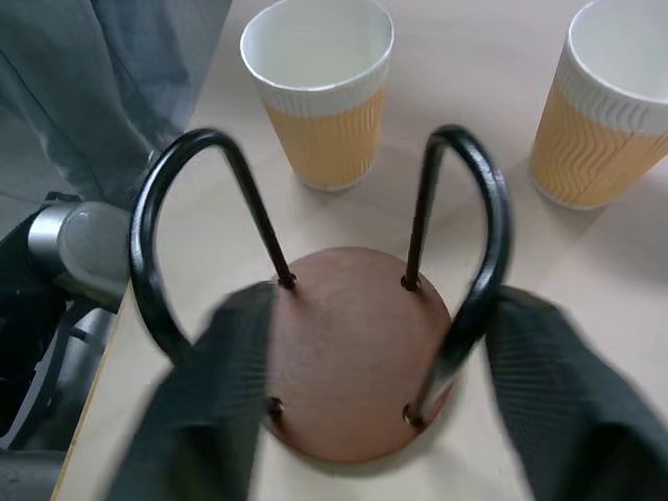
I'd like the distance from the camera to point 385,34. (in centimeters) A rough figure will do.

approximately 20 cm

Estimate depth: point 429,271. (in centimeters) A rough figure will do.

approximately 22 cm

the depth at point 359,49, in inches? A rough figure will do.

approximately 9 in

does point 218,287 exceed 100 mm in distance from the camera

yes

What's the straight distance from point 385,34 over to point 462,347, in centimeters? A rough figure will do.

approximately 17 cm

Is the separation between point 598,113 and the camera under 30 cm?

yes

